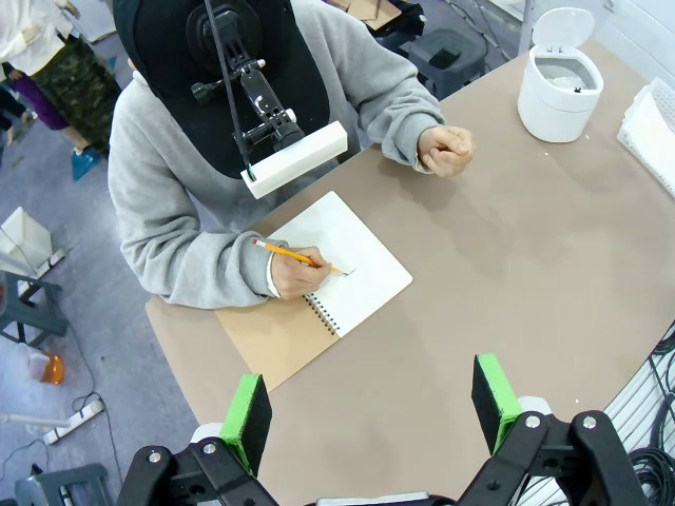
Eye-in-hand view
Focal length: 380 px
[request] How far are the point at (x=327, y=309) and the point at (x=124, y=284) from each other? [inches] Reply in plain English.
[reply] Straight-line distance, the point at (x=327, y=309) to the point at (x=124, y=284): 58.2 inches.
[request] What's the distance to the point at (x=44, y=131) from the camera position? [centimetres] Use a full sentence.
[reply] The distance from the camera to the point at (x=44, y=131) is 231.5 centimetres.
